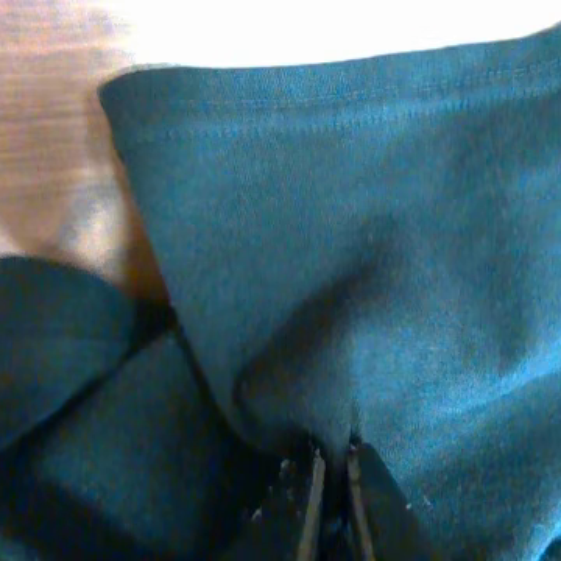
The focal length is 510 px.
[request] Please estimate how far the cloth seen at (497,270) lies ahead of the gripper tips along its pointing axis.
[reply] 7.1 cm
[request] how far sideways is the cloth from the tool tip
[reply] Right: 5.0 cm
